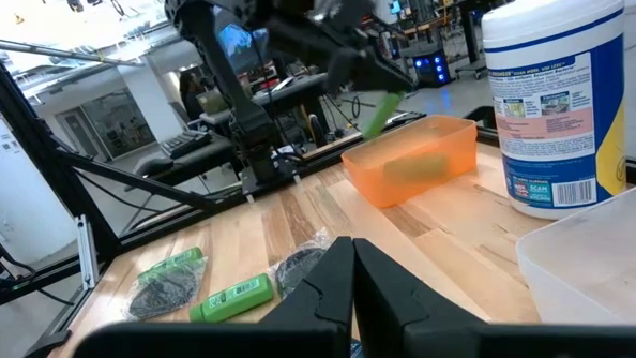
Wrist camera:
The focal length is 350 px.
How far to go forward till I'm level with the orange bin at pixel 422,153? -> The orange bin at pixel 422,153 is 36.5 cm ahead.
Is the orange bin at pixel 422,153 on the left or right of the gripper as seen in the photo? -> Looks like right.
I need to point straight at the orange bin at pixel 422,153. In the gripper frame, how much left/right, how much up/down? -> Go 12.8 cm right and 6.1 cm down.
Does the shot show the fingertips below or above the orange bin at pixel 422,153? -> The fingertips appear below the orange bin at pixel 422,153 in the shot.
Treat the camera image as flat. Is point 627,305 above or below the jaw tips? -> In the camera image, point 627,305 is below the jaw tips.
